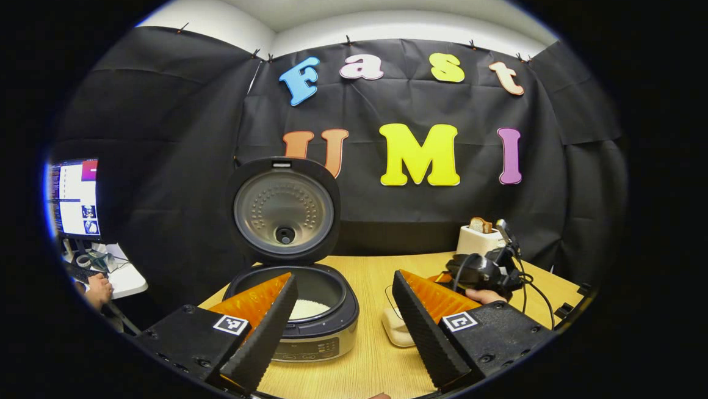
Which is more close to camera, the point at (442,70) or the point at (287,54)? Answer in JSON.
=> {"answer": "point at (442,70)"}
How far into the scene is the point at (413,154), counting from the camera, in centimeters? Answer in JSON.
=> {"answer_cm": 76.1}
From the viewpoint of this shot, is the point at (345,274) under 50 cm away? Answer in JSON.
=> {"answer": false}
